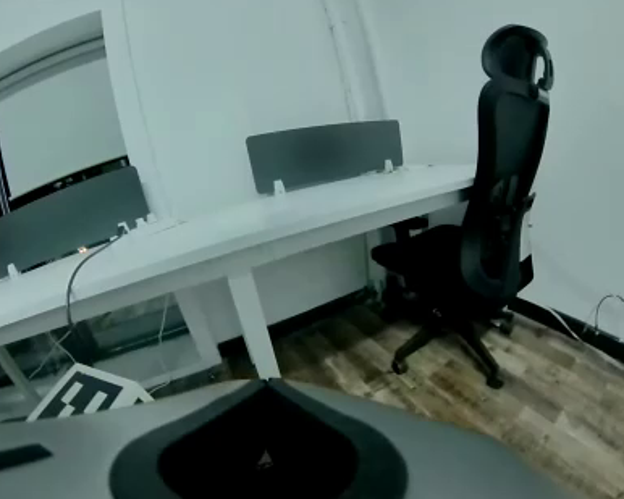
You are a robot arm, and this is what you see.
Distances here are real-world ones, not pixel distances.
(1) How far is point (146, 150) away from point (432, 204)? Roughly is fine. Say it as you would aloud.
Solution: one hundred two centimetres
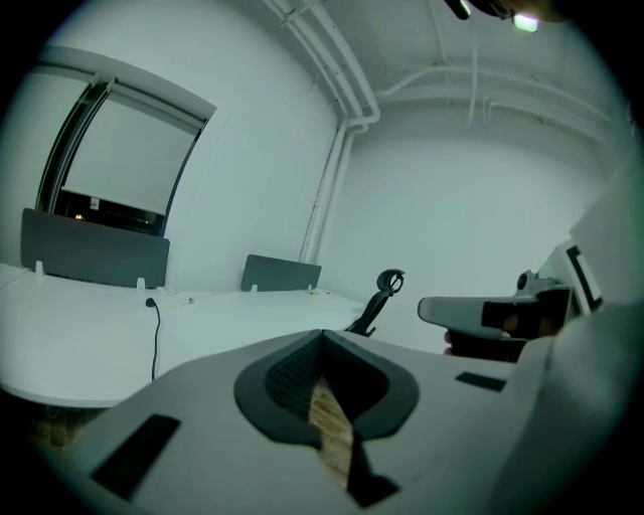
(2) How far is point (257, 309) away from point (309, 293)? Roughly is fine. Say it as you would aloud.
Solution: sixty-four centimetres
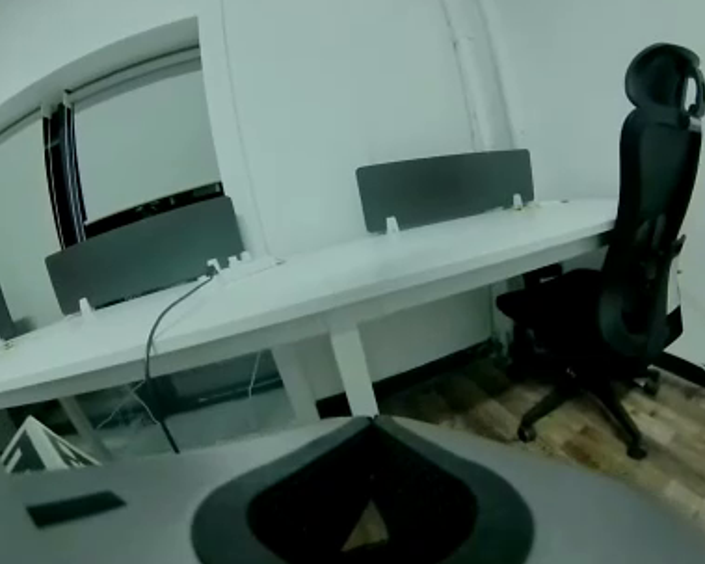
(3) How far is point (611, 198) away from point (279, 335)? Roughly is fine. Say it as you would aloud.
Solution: one hundred thirty-one centimetres
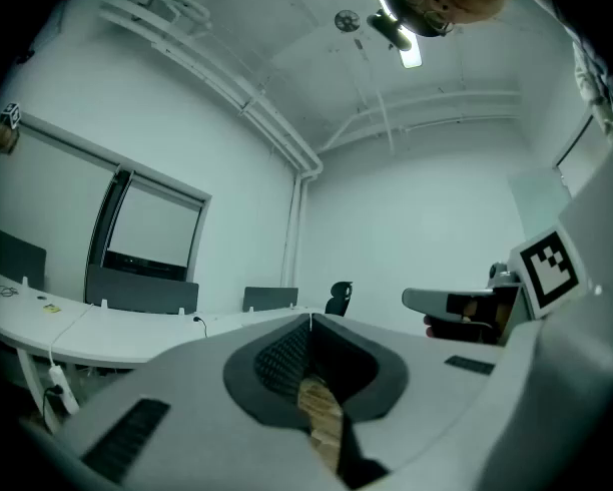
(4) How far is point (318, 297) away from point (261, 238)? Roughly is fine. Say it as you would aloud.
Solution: one hundred six centimetres
